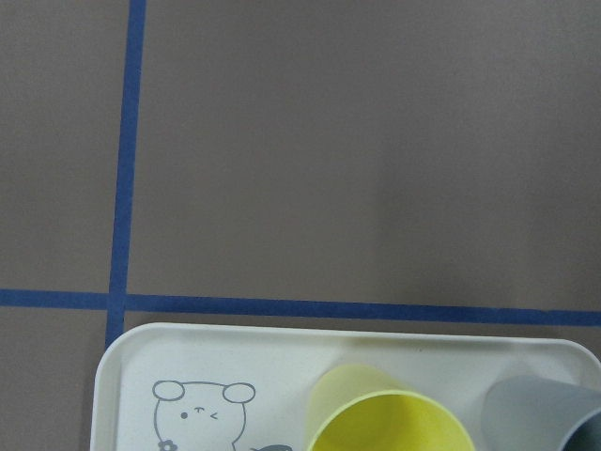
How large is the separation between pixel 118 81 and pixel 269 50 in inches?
3.75

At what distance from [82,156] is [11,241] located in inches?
2.57

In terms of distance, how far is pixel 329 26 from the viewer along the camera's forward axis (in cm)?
28.1

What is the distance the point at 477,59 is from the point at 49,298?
0.31m

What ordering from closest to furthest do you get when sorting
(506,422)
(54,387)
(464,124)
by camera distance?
(506,422) → (54,387) → (464,124)

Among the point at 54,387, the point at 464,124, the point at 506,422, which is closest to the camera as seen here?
the point at 506,422

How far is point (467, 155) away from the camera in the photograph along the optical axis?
28.3 centimetres

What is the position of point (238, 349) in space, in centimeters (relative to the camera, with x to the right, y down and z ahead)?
(-3.7, 7.3, 26.1)

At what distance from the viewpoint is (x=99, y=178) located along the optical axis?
265 millimetres

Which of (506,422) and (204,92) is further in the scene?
(204,92)

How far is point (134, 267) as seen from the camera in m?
0.26

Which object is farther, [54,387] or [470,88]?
[470,88]

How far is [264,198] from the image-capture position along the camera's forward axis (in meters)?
0.27

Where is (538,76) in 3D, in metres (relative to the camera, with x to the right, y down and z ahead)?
(0.159, -0.101, 0.290)

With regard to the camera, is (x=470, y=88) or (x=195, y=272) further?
(x=470, y=88)

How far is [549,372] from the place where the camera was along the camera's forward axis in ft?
0.89

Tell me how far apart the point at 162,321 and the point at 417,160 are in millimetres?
188

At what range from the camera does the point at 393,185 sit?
0.28 m

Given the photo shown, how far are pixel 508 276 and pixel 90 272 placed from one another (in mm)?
260

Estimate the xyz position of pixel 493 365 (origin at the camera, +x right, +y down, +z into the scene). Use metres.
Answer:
(0.120, 0.086, 0.270)

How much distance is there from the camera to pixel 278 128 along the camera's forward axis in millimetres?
275

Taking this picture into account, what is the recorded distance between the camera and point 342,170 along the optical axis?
0.907 feet

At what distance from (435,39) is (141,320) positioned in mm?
258
